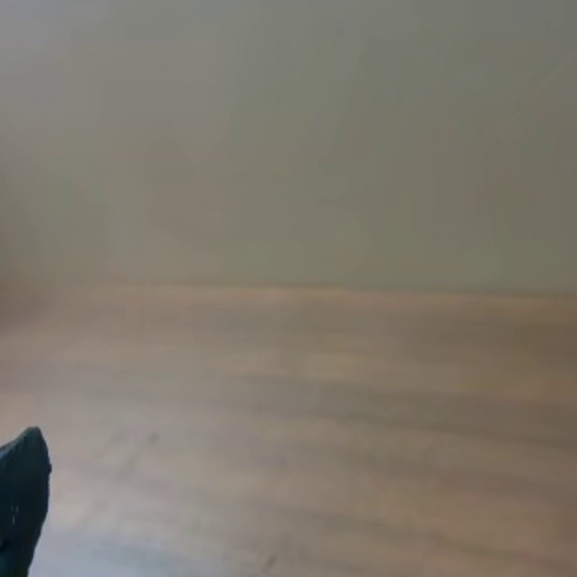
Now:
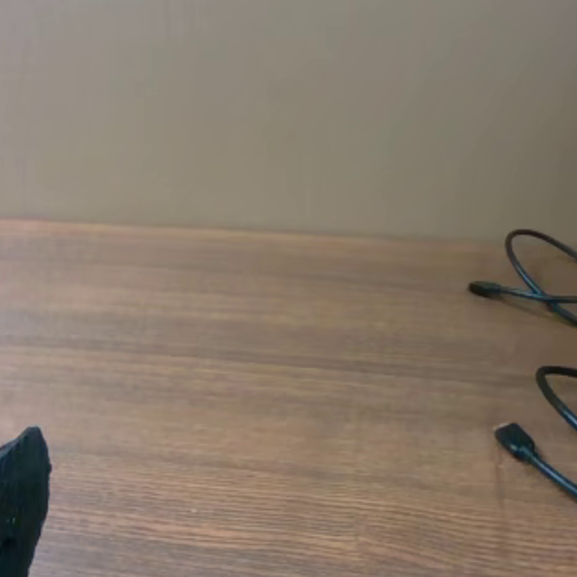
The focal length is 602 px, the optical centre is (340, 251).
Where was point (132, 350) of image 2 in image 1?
[381, 422]
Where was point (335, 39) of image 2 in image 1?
[556, 108]
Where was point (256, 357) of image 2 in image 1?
[497, 435]
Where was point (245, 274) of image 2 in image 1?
[475, 342]
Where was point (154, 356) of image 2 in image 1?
[401, 429]
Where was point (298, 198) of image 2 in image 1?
[522, 262]
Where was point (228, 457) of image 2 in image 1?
[483, 542]
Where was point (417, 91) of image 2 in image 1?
out of view
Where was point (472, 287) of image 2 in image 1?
out of view
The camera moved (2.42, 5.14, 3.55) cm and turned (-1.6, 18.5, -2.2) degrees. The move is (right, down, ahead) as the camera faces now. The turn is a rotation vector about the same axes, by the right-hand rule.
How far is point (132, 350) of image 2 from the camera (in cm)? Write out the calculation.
Match in image 1: (381, 422)
Lens distortion: small
Corrected for the turn = (381, 422) rotated by (1.6, -18.5, 2.2) degrees = (177, 407)
Parallax in y = 407 - 350 = 57 px
Pixels from centre = 407 - 251 = 156 px
Depth = (focal length * move down - pixels from centre * move ahead) / parallax = (602 * 5.14 - 156 * 3.55) / 57 = (3094.28 - 553.8) / 57 = 2540.48 / 57 = 44.6 cm
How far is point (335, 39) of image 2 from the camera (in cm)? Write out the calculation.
Match in image 1: (556, 108)
Lens distortion: small
Corrected for the turn = (556, 108) rotated by (1.6, -18.5, 2.2) degrees = (359, 104)
Parallax in y = 104 - 39 = 65 px
Pixels from centre = 104 - 251 = -147 px
Depth = (focal length * move down - pixels from centre * move ahead) / parallax = (602 * 5.14 - (-147) * 3.55) / 65 = (3094.28 - (-521.85)) / 65 = 3616.13 / 65 = 55.6 cm
